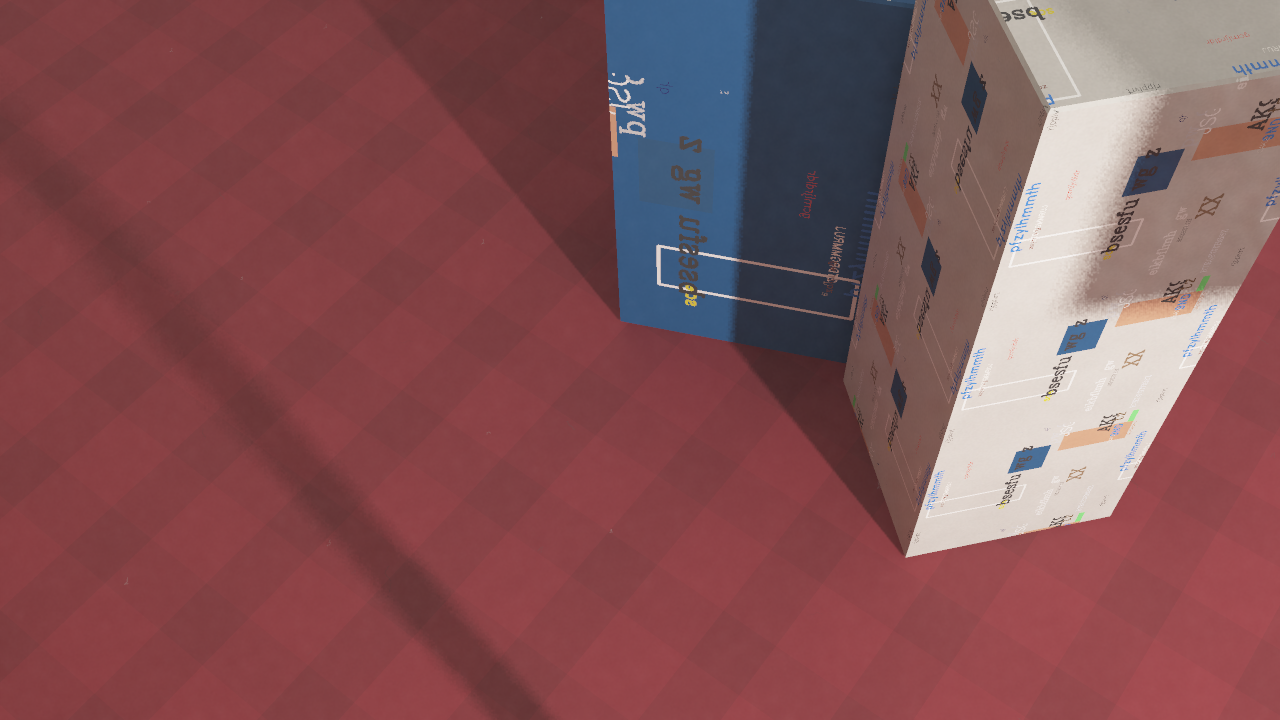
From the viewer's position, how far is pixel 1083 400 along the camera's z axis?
37.9 centimetres

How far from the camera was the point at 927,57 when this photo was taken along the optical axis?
338mm

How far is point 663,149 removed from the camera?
417 millimetres

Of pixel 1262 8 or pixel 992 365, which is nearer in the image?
pixel 1262 8

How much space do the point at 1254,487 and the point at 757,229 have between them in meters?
0.19

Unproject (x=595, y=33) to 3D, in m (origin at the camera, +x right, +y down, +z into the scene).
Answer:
(-0.019, -0.139, 0.583)

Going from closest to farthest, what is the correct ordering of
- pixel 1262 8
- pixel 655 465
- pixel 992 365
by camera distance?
pixel 1262 8 → pixel 992 365 → pixel 655 465

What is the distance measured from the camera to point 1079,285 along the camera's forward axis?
33.1 cm

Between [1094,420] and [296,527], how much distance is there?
0.25m

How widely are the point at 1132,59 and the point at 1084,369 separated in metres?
0.11

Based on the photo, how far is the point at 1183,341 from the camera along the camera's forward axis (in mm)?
364

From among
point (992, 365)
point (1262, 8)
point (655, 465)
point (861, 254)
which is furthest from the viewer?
point (655, 465)

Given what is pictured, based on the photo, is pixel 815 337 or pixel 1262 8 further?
pixel 815 337

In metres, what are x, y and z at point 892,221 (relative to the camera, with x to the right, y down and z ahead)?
(0.072, -0.039, 0.391)

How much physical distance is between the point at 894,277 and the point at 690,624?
12.6cm

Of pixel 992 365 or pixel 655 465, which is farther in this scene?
pixel 655 465

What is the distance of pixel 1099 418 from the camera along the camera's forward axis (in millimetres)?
390

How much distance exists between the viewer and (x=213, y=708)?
0.42 meters

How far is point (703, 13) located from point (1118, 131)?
0.13 m

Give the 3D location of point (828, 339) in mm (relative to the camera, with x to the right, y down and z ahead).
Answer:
(65, -7, 476)

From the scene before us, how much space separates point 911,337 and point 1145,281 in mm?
75

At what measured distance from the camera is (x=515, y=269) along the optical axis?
1.682 feet

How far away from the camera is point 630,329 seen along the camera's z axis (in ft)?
1.63
